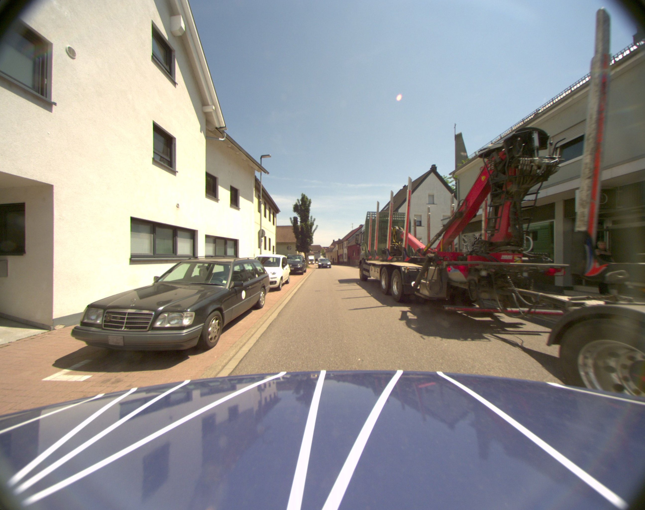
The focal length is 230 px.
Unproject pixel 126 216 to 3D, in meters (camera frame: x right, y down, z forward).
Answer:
(-4.95, -1.02, 5.68)

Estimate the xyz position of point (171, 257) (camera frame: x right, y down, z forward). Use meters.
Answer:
(-5.06, -0.01, 7.54)

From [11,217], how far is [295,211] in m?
26.5

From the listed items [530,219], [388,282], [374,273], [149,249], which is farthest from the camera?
[374,273]

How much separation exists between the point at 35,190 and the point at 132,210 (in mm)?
1926

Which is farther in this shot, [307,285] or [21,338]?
[307,285]

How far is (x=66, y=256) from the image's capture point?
4391 mm

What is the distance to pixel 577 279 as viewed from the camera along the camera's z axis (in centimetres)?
419

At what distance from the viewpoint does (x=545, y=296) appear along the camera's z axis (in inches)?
152

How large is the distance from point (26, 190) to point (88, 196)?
0.89 metres

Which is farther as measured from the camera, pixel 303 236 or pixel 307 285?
pixel 303 236

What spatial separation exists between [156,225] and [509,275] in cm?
867

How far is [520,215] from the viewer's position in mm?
4127

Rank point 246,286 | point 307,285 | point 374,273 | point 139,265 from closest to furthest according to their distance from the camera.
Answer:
1. point 246,286
2. point 139,265
3. point 374,273
4. point 307,285

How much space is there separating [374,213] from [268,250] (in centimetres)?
1185

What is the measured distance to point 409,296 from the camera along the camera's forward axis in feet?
19.7

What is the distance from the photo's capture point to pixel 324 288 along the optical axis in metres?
11.5

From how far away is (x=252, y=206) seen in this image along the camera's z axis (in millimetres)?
14700

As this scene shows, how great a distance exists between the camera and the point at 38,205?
408cm

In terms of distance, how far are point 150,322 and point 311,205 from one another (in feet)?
92.8

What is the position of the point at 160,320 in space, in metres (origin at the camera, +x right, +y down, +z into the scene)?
(-2.29, 0.88, 3.18)

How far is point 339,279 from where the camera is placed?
1518cm

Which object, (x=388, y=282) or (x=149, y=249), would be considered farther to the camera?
(x=388, y=282)
